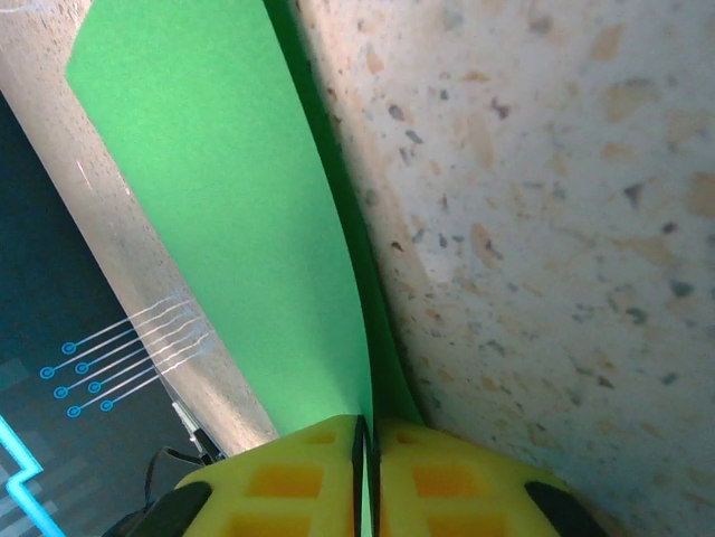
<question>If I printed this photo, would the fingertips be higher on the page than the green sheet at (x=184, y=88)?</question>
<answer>no</answer>
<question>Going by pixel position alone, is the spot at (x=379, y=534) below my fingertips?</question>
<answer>yes</answer>
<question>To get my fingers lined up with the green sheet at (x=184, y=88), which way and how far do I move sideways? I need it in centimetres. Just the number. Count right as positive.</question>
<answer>-3.5</answer>
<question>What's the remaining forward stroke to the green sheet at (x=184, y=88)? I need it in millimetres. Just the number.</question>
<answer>21</answer>
